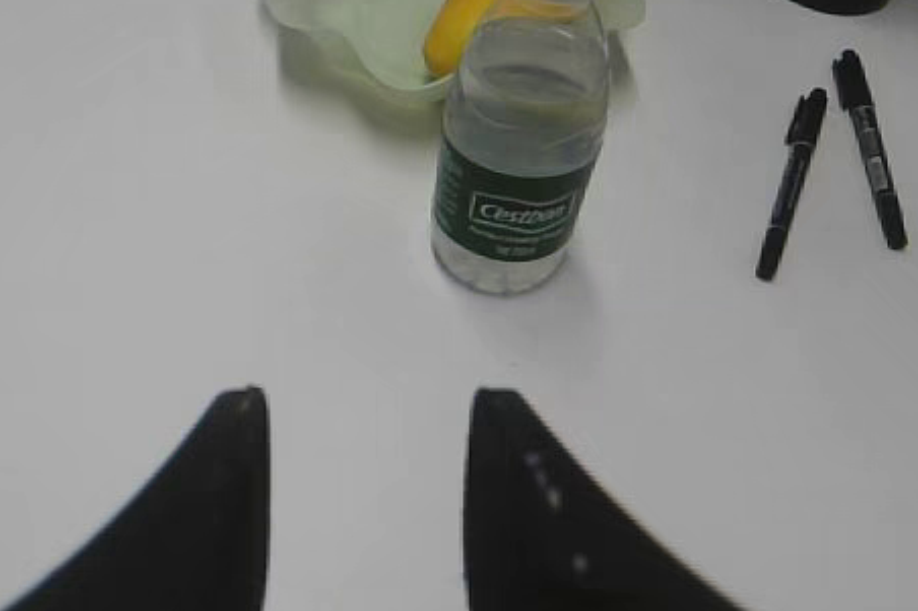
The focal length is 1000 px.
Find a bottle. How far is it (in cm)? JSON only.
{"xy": [527, 110], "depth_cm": 36.6}
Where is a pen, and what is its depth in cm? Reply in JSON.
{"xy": [851, 80], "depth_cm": 54.6}
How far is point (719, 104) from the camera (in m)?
0.538
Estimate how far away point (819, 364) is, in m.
0.425
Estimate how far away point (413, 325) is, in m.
0.428
